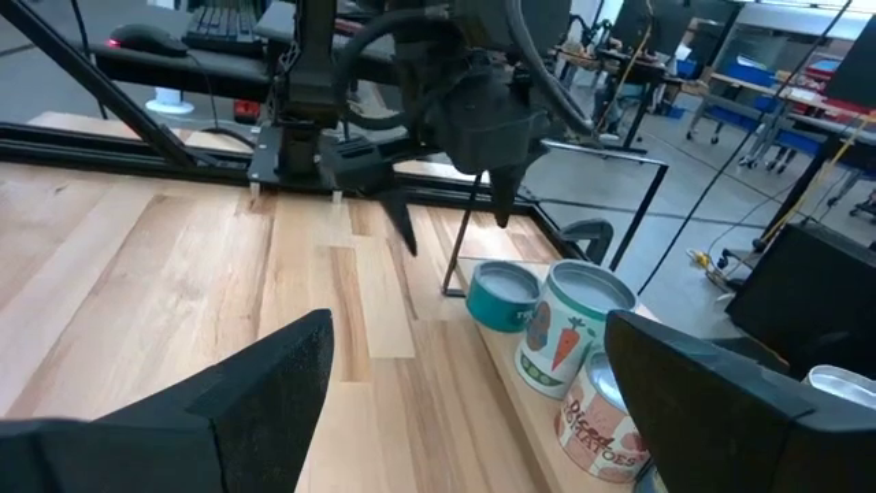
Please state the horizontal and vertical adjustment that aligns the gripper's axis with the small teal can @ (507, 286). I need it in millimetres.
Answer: 54 millimetres right / 118 millimetres down
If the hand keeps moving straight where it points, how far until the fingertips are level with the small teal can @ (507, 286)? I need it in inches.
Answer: 10.6 inches
